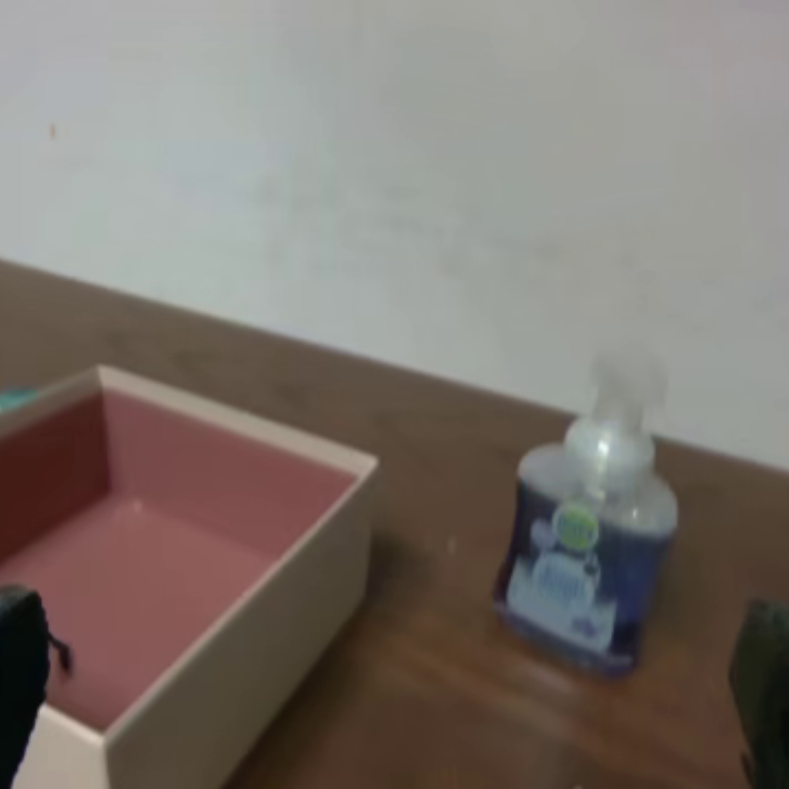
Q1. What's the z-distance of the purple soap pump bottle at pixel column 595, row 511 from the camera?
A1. Around 335 mm.

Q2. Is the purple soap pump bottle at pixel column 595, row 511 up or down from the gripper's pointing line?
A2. It's down.

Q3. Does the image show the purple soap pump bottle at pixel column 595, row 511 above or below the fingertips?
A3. The purple soap pump bottle at pixel column 595, row 511 appears above the fingertips in the image.

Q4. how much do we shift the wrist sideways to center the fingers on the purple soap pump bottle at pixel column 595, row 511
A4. Best guess: 99 mm to the right.

